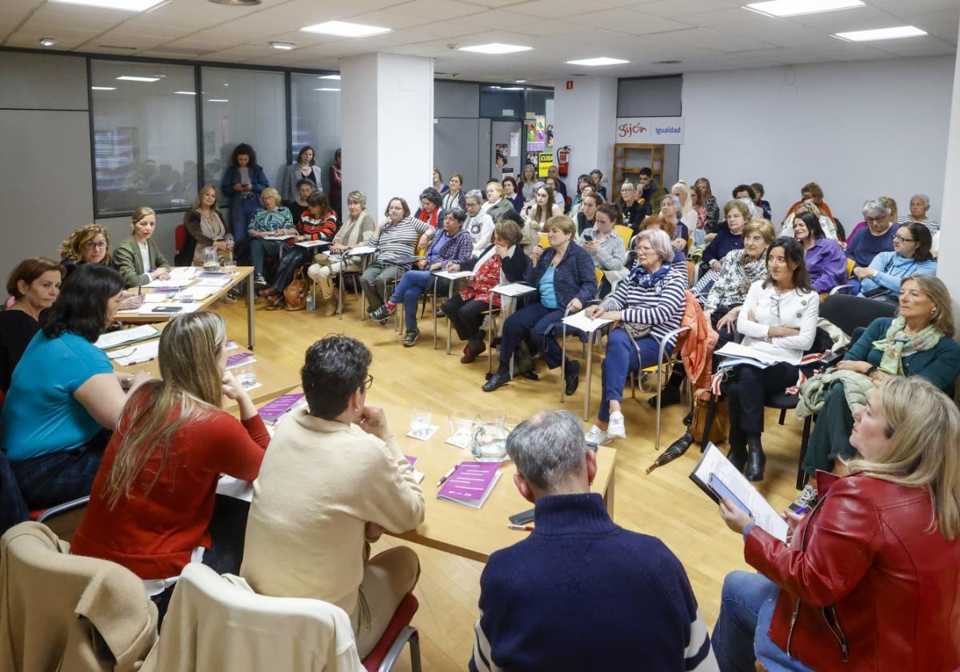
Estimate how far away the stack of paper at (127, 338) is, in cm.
418.0
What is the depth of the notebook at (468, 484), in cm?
249.2
